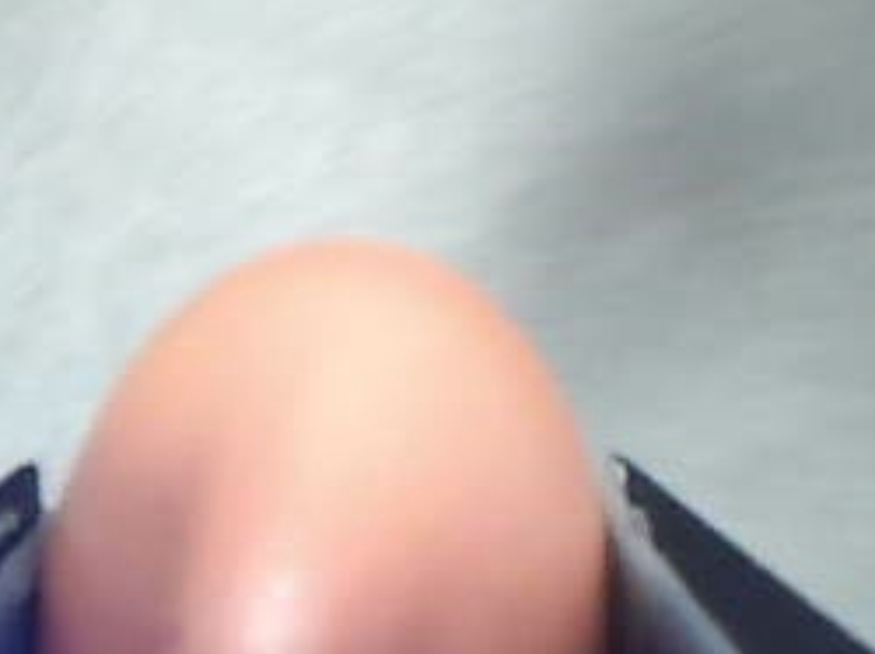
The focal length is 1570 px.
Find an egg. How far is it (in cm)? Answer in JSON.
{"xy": [320, 592], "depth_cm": 10.8}
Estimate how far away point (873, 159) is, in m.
0.257
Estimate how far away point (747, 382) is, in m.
0.254
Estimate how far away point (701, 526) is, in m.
0.128
